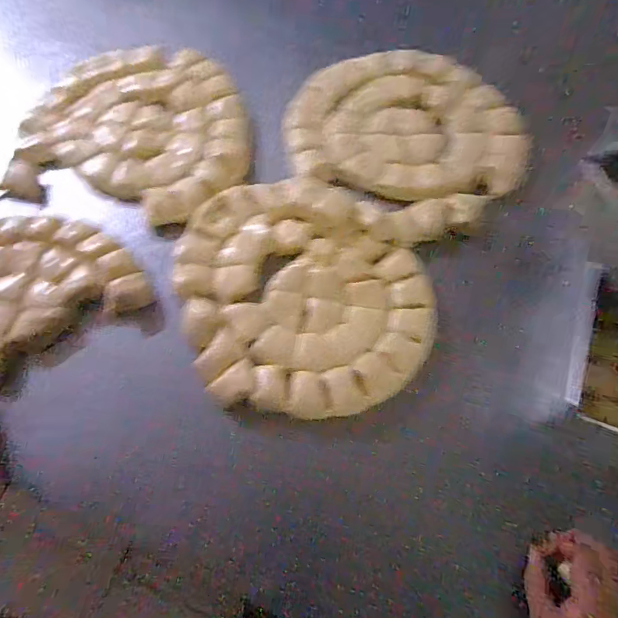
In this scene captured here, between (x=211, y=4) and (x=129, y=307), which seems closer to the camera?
(x=129, y=307)

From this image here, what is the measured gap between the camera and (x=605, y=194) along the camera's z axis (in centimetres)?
47.7

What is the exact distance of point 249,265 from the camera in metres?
0.510

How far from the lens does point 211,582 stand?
0.374m

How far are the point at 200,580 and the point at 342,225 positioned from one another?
15.79 inches

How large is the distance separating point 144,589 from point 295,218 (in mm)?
413

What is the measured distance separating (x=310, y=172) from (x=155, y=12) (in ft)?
2.422

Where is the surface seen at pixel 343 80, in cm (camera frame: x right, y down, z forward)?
(4.4, -30.5, 62.4)

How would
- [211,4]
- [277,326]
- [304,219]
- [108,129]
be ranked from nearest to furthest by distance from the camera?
[277,326], [304,219], [108,129], [211,4]

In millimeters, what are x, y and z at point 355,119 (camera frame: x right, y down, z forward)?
(60, -250, 610)

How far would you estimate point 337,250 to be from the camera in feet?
1.674

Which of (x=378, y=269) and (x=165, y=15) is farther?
(x=165, y=15)

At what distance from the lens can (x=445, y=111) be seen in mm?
617

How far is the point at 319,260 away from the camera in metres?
0.505

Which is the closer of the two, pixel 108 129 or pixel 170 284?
pixel 170 284

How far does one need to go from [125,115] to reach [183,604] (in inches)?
23.28

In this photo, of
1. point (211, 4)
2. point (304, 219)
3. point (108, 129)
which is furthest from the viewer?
point (211, 4)

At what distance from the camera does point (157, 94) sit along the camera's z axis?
0.618 metres

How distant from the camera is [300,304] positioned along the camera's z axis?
0.485 metres

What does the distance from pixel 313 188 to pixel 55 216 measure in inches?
12.39

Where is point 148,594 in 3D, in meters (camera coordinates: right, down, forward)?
(-0.141, 0.249, 0.347)

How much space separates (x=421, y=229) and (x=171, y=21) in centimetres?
88.2

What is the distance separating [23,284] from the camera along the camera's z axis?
47.6cm
